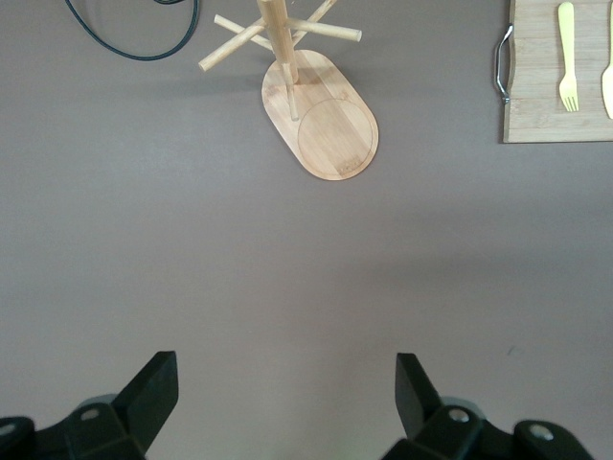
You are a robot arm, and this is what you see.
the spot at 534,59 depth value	565 mm
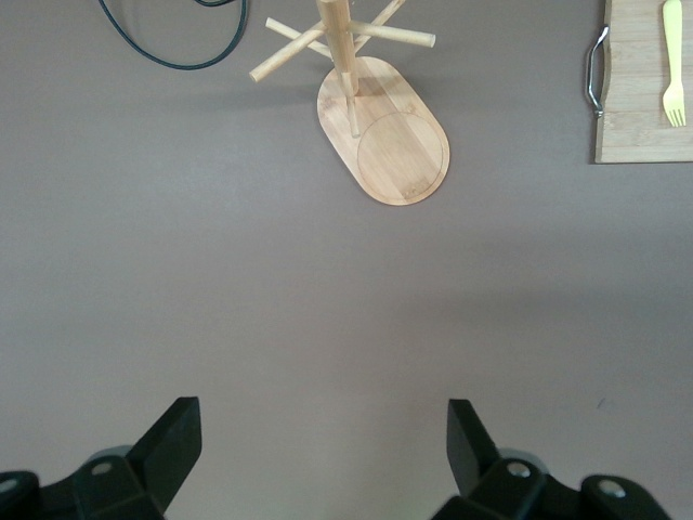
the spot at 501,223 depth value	604 mm
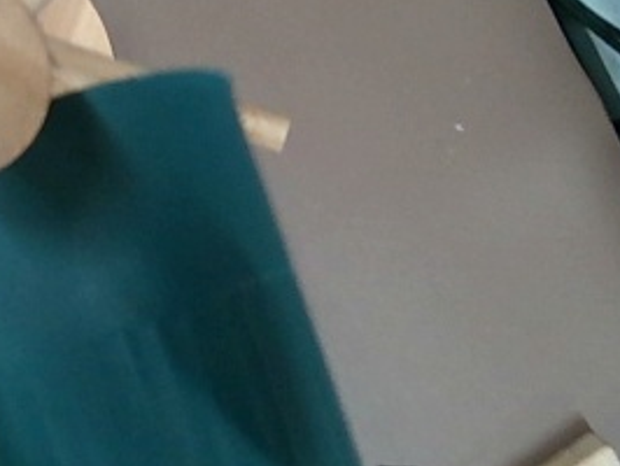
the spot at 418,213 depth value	447 mm
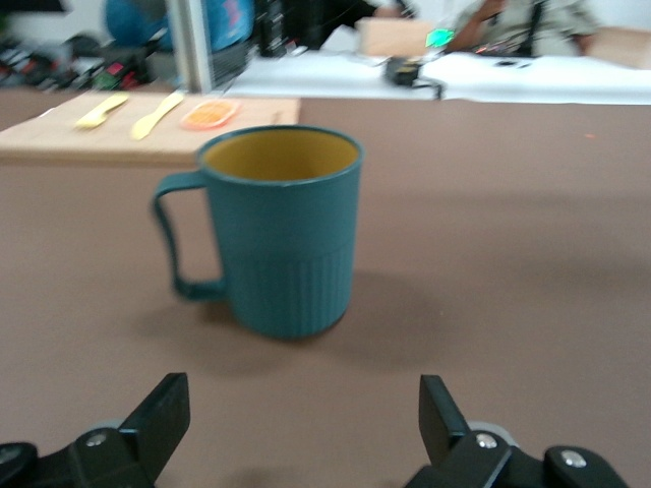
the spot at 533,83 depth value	922 mm
